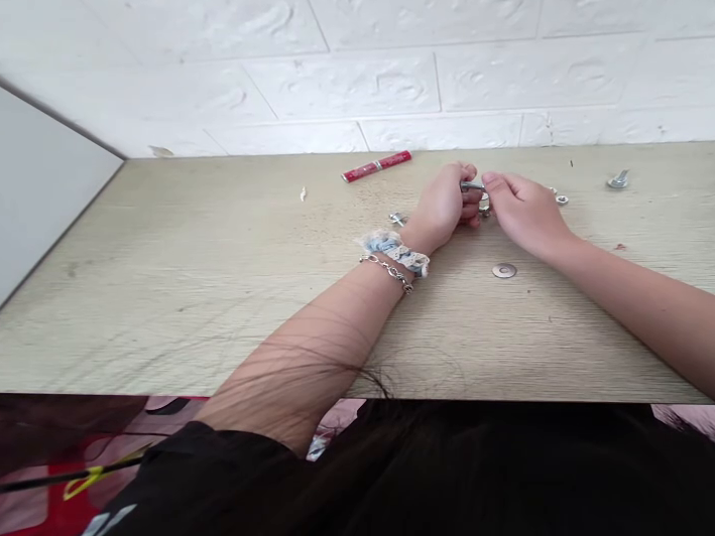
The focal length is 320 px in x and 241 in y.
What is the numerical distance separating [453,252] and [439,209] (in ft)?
0.21

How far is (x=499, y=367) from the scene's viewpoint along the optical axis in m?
0.23

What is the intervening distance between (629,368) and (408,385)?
17.7cm

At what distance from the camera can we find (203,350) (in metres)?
0.34

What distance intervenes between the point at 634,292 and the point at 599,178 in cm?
22.8

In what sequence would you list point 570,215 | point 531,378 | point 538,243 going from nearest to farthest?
point 531,378
point 538,243
point 570,215

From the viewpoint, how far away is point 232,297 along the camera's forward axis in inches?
14.48

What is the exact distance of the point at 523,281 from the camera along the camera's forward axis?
27.4 centimetres

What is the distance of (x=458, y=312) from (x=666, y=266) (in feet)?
0.68

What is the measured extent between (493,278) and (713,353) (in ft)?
0.59

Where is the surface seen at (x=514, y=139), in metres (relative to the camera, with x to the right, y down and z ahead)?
(0.199, -0.221, 0.395)

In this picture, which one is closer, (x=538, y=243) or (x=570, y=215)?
(x=538, y=243)

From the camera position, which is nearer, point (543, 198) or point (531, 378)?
point (531, 378)

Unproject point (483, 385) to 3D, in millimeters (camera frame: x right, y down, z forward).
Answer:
(96, 121, 227)

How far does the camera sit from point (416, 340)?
0.887 feet

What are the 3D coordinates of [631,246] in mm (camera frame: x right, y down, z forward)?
(265, -31, 260)

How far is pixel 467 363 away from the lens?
9.52 inches

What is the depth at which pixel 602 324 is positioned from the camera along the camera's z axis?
0.734 ft

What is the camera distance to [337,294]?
0.851ft

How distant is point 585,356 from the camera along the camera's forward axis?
21.3 cm

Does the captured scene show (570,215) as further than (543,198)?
Yes

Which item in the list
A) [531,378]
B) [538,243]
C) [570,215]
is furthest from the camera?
[570,215]

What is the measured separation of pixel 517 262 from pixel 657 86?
0.30m
